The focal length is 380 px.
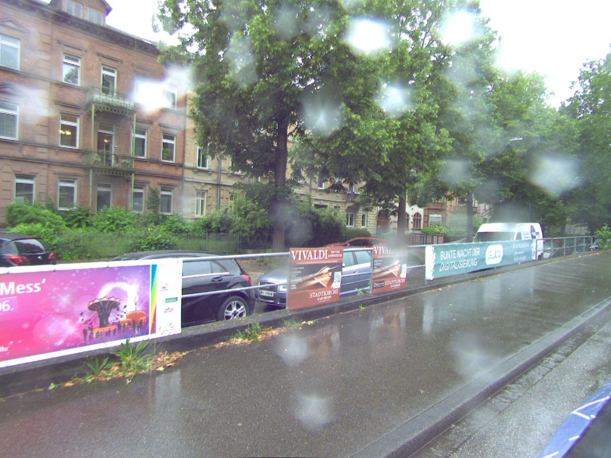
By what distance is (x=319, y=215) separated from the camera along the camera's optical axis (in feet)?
89.6

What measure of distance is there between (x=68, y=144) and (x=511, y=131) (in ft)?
106

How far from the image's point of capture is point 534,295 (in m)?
7.72

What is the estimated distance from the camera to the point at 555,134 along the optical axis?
1193 inches

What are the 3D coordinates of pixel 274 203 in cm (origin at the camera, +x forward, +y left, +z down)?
(1563, 129, -101)

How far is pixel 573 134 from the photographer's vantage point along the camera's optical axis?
2987cm

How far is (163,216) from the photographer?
25.8 meters

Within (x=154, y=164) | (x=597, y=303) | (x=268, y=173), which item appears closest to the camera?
(x=597, y=303)

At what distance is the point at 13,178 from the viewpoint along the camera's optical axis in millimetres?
19572

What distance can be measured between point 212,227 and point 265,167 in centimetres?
829

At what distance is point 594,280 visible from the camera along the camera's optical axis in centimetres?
1007

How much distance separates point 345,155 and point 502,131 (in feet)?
67.6

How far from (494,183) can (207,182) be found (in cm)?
2136

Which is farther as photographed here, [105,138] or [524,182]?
[524,182]

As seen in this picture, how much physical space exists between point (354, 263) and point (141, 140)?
20989 millimetres

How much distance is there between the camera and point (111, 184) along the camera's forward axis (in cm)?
2349

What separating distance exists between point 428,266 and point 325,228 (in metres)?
19.7

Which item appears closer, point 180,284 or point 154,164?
point 180,284

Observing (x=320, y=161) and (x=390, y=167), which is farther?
(x=320, y=161)

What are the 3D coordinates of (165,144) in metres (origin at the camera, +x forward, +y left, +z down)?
(28.13, 10.62, -6.20)

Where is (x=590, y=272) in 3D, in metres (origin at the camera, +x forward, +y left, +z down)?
(11.68, -8.29, 1.22)

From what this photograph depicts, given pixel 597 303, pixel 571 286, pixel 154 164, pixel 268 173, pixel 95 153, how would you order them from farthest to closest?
pixel 154 164 → pixel 95 153 → pixel 268 173 → pixel 571 286 → pixel 597 303

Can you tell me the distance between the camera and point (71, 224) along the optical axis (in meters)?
20.9
